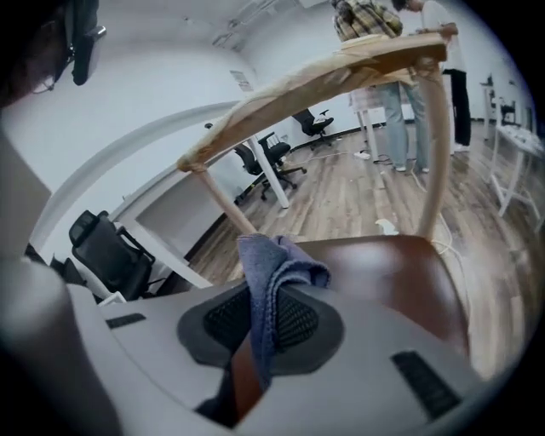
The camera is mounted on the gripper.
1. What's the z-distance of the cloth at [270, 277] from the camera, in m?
about 0.087 meters
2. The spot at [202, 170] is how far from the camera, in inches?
about 8.0 inches
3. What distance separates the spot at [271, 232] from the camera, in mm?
about 1024 millimeters
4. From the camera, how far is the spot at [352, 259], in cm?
about 17.8 centimeters
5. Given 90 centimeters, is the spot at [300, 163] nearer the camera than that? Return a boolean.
false
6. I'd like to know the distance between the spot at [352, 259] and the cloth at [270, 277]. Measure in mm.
about 163 millimeters
